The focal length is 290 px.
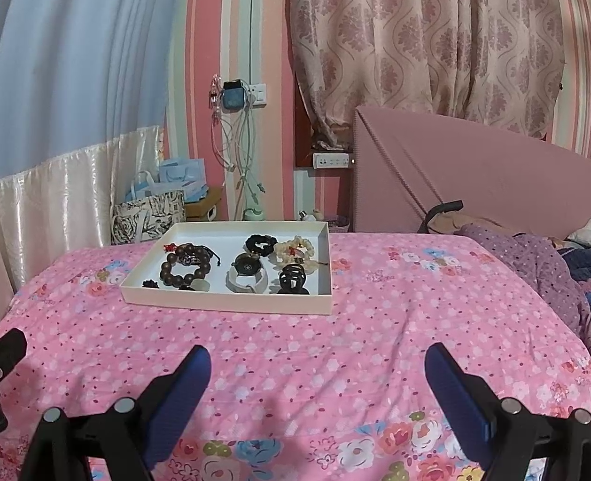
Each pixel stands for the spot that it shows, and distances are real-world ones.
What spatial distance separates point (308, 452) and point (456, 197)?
117.3 centimetres

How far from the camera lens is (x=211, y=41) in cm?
93.3

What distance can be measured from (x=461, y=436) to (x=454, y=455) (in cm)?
19.7

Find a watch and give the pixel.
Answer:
[246,275]

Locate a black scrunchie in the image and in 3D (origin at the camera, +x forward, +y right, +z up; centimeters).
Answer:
[261, 242], at (56.4, -6.6, -0.3)

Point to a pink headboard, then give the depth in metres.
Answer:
(480, 176), 1.070 metres

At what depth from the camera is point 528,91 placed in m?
0.96

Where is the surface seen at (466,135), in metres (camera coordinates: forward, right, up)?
(1.038, 0.727, 0.470)

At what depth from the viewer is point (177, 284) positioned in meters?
0.43

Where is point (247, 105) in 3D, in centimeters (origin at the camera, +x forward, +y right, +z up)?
(104.9, -19.4, 53.5)

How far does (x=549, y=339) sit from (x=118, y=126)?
1101 mm

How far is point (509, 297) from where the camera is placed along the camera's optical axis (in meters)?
0.38

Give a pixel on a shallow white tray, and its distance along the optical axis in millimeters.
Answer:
[226, 306], 387 millimeters

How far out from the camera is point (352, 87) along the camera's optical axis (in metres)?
1.02

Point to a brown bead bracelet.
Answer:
(186, 266)

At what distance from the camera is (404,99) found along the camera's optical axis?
1046 millimetres

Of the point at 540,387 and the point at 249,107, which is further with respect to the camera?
the point at 249,107

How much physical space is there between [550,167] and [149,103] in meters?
1.95

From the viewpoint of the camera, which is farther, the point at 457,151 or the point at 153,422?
the point at 457,151

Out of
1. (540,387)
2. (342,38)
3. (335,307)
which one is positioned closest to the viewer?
(540,387)

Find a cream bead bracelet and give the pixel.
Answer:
[296,249]

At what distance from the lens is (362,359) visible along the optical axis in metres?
0.31

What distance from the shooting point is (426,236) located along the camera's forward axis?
59.3 centimetres
